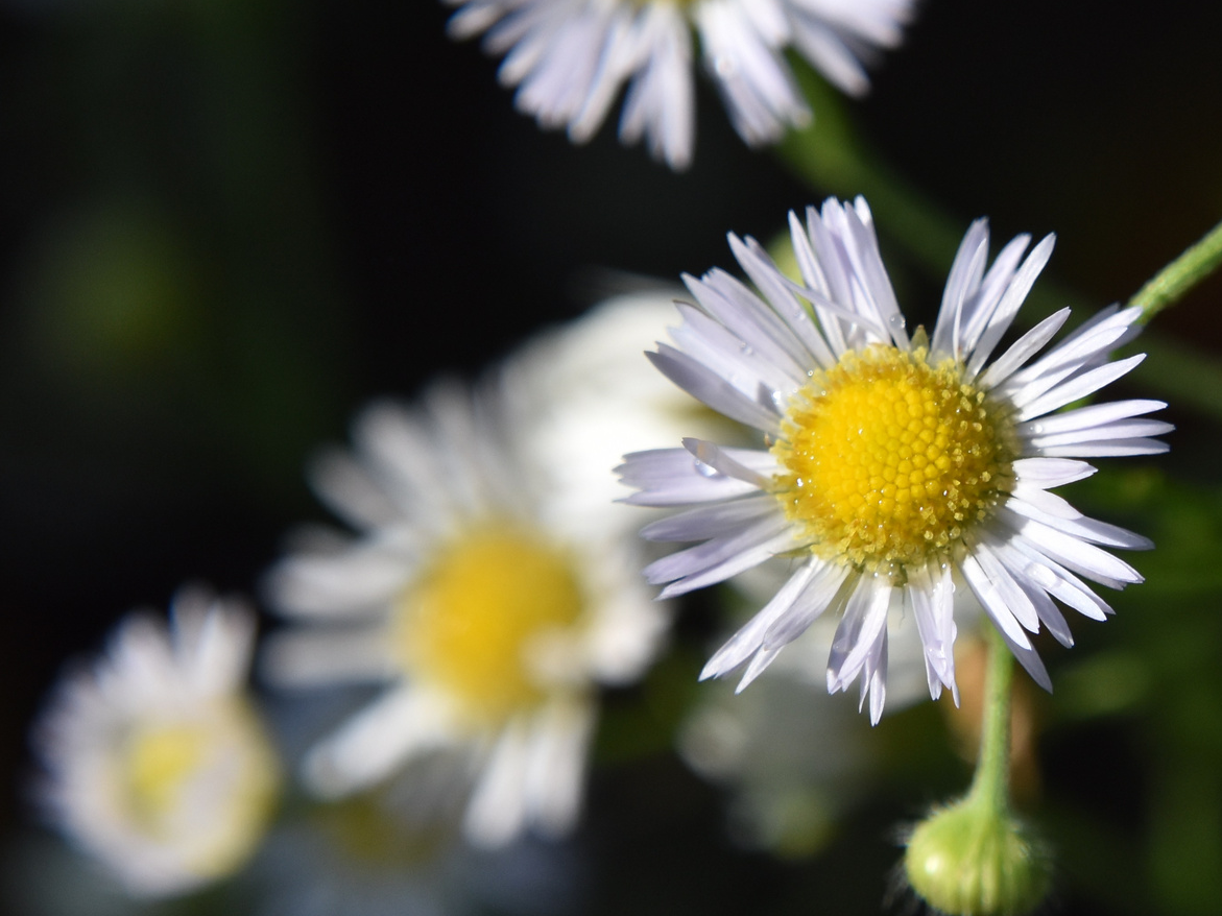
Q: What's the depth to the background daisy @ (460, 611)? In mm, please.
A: roughly 97mm
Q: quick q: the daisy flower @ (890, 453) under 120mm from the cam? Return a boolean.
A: true
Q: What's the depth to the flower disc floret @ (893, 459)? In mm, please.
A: roughly 68mm
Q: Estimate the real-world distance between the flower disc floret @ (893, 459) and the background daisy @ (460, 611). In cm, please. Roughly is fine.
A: roughly 3cm
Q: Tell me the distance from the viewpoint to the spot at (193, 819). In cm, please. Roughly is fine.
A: roughly 10cm
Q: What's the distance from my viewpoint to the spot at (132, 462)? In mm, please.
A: roughly 125mm
